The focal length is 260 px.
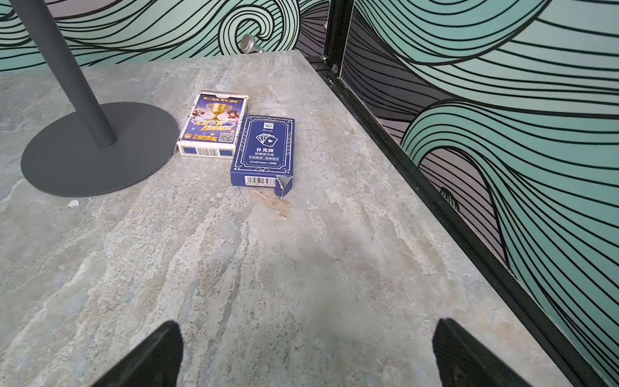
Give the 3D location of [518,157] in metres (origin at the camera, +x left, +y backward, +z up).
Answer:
(-0.195, -0.248, 0.032)

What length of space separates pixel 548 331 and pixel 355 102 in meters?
0.353

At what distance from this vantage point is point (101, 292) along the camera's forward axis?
0.183m

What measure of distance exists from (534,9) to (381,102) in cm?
20.1

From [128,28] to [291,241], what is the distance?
15.50 inches

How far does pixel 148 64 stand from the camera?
38.4cm

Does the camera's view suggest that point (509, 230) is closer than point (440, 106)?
Yes

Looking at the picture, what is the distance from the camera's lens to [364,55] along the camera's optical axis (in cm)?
41.7

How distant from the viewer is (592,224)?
21.1 centimetres

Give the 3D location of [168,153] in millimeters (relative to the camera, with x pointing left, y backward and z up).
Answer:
(152, -275, 41)

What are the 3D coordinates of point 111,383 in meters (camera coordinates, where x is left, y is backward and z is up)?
(0.051, -0.067, -0.045)

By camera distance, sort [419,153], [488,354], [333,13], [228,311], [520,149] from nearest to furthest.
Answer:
[488,354] < [228,311] < [520,149] < [419,153] < [333,13]

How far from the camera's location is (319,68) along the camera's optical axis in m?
0.487

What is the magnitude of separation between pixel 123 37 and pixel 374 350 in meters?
0.492

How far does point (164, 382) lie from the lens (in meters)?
0.086

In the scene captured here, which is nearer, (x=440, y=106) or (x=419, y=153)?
(x=440, y=106)

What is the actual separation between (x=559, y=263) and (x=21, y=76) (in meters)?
0.628

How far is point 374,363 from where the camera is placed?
18.2 cm

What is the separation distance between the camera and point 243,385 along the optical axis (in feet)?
0.536

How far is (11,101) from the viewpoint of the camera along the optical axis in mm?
292

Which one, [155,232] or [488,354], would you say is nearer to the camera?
[488,354]

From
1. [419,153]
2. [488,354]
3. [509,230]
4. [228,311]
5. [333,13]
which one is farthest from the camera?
[333,13]

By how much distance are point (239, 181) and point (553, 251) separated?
0.957ft
